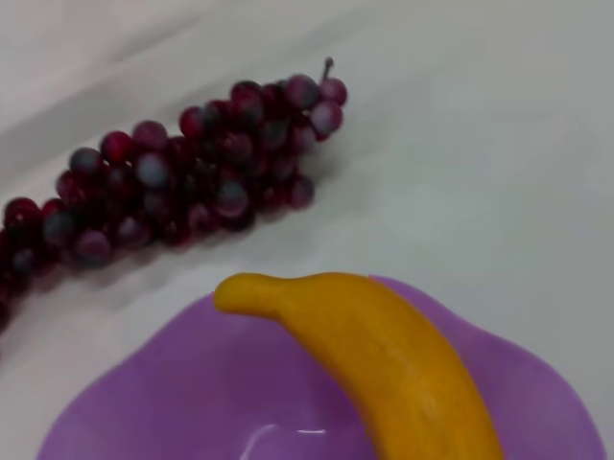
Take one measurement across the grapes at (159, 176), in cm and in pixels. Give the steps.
Physical size ≈ 6.6 cm
Endpoints: (138, 123), (186, 242)
Apparent size = √((186 − 138)² + (242 − 123)²) = 128 px
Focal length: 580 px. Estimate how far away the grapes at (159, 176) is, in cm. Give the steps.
Depth = focal length × physical size ÷ apparent size = 580 × 6.6 ÷ 128 = 29.9 cm
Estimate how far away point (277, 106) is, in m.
0.285
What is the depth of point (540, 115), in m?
0.356
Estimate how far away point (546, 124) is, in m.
0.351
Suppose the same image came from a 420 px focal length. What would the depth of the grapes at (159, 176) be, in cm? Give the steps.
Depth = focal length × physical size ÷ apparent size = 420 × 6.6 ÷ 128 = 21.7 cm
